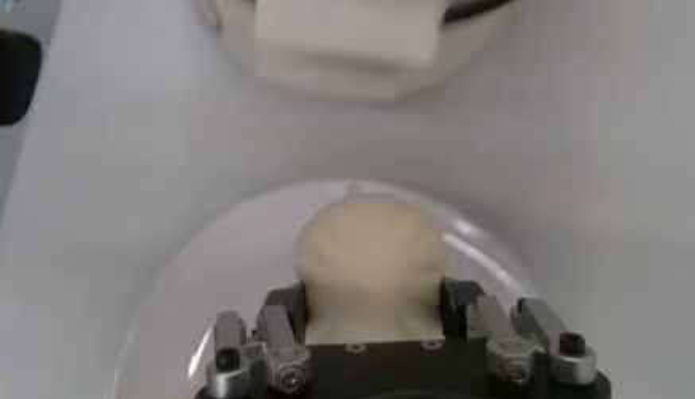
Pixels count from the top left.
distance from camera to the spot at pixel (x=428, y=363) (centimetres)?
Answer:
Roughly 15.7 centimetres.
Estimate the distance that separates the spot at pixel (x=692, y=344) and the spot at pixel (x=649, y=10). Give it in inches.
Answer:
Around 11.3 inches, point to point.
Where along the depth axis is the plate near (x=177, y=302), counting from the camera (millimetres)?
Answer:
Somewhere near 377 millimetres.
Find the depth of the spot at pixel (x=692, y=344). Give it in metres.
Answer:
Close to 0.418 metres.
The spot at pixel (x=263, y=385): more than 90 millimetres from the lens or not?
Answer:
Yes
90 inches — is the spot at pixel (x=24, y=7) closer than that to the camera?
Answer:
Yes
